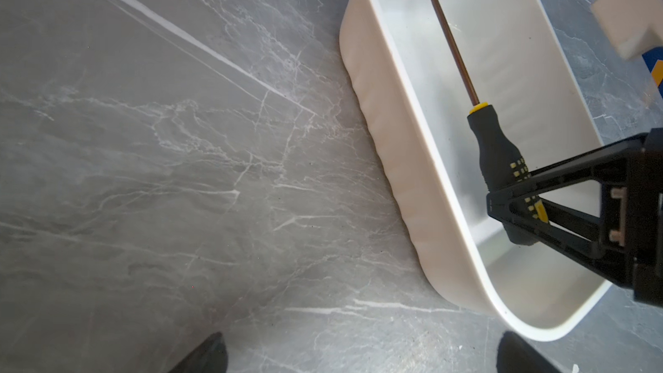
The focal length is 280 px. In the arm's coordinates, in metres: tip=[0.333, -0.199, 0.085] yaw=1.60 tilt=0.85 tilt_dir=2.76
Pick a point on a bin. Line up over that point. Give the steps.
Bin: at (407, 117)
Spot straight below the gripper: (311, 323)
Error right in the image ~ 0.034 m
Error up in the image ~ 0.101 m
Image right, in the arm's axes = (cos(yaw), sin(yaw)) = (cos(1.60), sin(1.60)) = (-0.029, 1.000)
Image up, in the arm's axes = (-sin(yaw), cos(yaw)) = (-1.000, -0.029)
Move = error right * image right + error up * image up = 0.034 * (-0.029, 1.000) + 0.101 * (-1.000, -0.029) = (-0.102, 0.031) m
Target = tip + move = (0.333, -0.199) + (-0.102, 0.031) = (0.231, -0.168) m
Distance to move = sqrt((-0.102)**2 + 0.031**2) = 0.107 m
Lined up before the move (within 0.02 m)? 0.107 >= 0.02, so no
